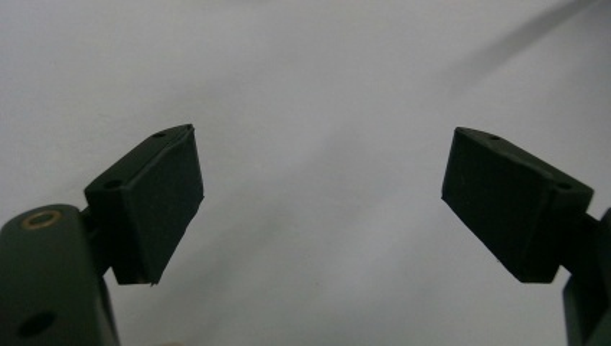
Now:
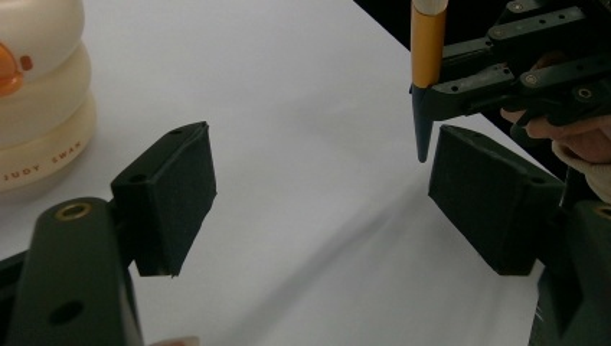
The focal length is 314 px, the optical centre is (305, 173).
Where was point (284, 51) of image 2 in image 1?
out of view
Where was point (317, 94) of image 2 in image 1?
out of view
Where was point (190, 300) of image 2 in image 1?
[423, 36]
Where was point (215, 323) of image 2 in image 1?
[444, 52]
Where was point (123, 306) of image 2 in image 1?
on the gripper
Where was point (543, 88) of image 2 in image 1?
moved
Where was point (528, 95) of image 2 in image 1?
moved
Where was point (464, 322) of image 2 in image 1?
out of view
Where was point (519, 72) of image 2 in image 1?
out of view
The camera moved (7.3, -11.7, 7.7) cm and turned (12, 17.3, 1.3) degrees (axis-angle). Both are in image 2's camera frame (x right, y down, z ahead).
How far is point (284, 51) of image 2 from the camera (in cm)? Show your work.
Same point in image 1: out of view, so can't triangulate
Estimated depth ≈ 35.6 cm
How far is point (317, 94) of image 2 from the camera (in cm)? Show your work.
Same point in image 1: out of view, so can't triangulate
Estimated depth ≈ 33.1 cm
